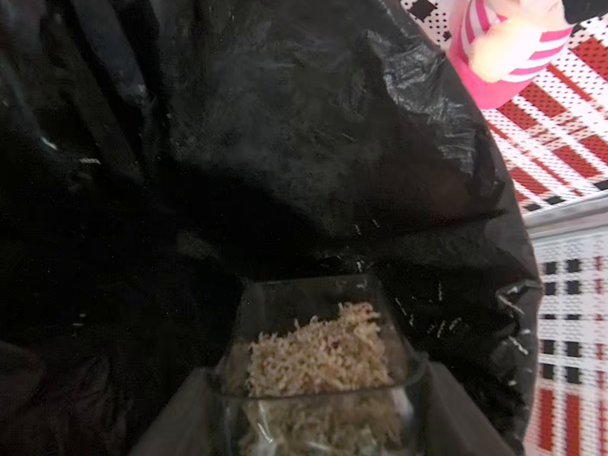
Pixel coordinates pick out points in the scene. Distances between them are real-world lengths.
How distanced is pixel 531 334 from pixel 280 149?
0.544ft

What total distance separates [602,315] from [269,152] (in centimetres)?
49.0

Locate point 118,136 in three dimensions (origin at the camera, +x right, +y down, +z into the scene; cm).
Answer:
(-9.0, -4.2, 17.2)

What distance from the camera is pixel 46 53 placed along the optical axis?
0.401ft

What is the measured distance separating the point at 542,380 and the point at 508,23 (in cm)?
48.5

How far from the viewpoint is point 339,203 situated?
0.236 metres

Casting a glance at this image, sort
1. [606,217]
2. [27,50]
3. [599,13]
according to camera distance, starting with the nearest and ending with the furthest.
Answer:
[27,50] < [599,13] < [606,217]

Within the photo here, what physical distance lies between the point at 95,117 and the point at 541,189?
55.8cm

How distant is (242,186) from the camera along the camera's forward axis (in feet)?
0.893

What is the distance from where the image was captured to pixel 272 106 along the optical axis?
208 millimetres

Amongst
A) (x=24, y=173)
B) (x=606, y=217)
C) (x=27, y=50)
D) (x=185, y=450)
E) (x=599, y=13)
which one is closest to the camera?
(x=185, y=450)

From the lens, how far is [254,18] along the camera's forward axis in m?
0.163

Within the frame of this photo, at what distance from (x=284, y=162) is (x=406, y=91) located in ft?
0.337

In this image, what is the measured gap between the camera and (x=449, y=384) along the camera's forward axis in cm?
7.8

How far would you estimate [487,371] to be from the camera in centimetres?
14.1

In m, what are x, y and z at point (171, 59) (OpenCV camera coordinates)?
(-0.064, -0.076, 0.167)

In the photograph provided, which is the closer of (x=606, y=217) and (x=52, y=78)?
(x=52, y=78)

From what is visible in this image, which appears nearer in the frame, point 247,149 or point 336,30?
point 336,30

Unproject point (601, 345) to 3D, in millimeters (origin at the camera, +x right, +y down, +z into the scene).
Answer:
(376, 137, 450)

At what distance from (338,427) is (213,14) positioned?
6.38 inches

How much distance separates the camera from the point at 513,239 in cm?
14.9

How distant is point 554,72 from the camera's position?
341 mm

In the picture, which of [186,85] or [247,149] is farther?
[247,149]
